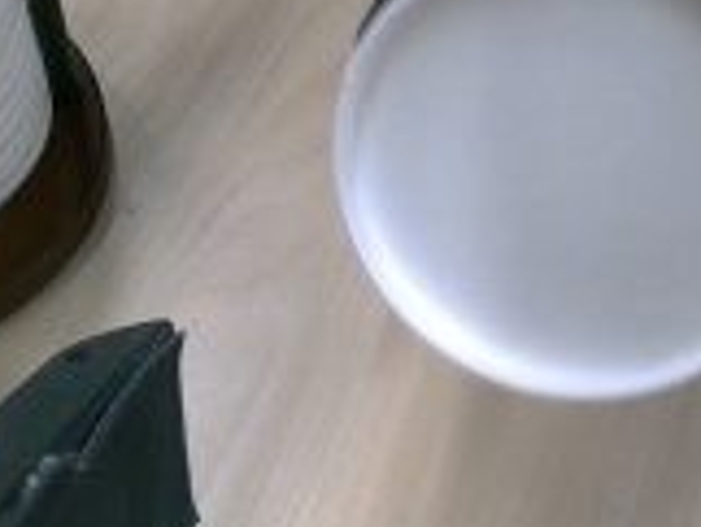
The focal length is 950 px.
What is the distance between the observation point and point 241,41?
0.881 feet

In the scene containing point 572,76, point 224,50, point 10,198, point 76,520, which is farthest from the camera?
point 224,50

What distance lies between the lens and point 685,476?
214mm

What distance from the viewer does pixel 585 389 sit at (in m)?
0.111

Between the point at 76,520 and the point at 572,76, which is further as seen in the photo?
the point at 572,76

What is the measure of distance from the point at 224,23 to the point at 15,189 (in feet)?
0.260

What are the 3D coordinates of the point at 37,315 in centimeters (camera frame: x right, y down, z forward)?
(-7.0, 1.2, 22.3)

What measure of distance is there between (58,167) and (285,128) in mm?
58

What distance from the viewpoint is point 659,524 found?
0.682 feet

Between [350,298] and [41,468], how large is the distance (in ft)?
0.529

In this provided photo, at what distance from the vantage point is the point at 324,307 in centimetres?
23.0

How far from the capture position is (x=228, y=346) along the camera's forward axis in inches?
8.76

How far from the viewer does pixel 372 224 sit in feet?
0.373

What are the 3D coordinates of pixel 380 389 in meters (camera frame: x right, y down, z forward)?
(0.008, 0.030, 0.220)

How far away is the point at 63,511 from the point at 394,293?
0.053m

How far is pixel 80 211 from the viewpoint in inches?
8.89

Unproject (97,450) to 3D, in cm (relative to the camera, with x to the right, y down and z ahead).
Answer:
(-2.0, 1.5, 7.8)

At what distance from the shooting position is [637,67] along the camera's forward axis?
0.311ft

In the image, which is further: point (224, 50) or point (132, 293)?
point (224, 50)

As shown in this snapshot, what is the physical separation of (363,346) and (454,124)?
12.5 cm

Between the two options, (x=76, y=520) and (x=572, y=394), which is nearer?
(x=76, y=520)

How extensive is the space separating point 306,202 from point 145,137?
0.045m

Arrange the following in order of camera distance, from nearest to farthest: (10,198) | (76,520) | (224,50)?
(76,520) < (10,198) < (224,50)
